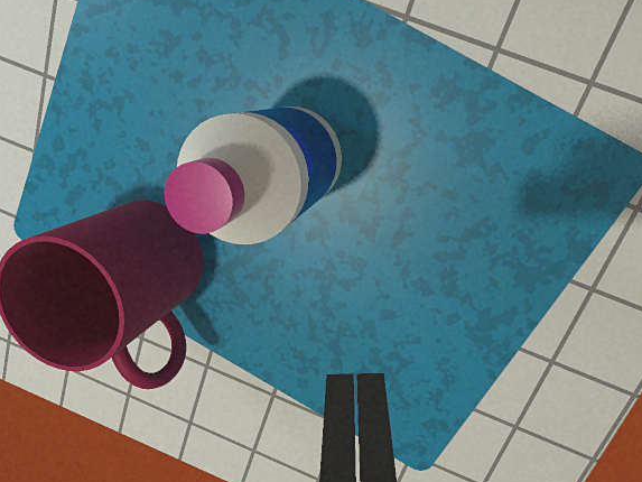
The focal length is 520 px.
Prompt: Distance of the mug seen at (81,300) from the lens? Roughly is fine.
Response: roughly 36 cm

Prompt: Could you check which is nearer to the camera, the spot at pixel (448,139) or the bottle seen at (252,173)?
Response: the bottle seen at (252,173)

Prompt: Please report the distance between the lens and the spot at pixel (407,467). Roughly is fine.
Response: roughly 38 cm

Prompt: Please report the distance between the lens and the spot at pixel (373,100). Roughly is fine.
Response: roughly 31 cm

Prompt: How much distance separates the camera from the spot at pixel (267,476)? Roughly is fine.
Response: roughly 42 cm

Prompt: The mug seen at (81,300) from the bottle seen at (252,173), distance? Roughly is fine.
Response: roughly 20 cm

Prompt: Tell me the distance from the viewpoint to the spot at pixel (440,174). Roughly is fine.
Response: roughly 32 cm

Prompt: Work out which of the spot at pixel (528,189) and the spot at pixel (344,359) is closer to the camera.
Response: the spot at pixel (528,189)

